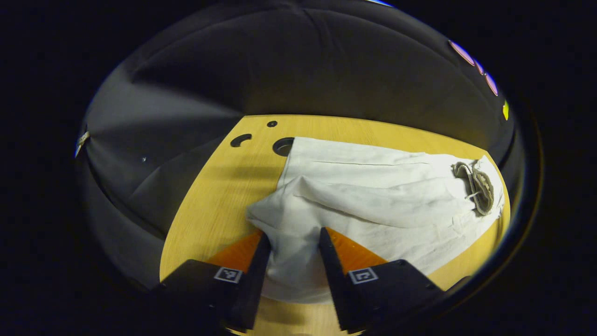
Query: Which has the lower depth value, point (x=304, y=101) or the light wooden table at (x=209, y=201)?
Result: The light wooden table at (x=209, y=201).
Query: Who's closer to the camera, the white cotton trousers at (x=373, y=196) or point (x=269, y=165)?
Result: The white cotton trousers at (x=373, y=196).
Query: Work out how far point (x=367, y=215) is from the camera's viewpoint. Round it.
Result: Roughly 0.14m.
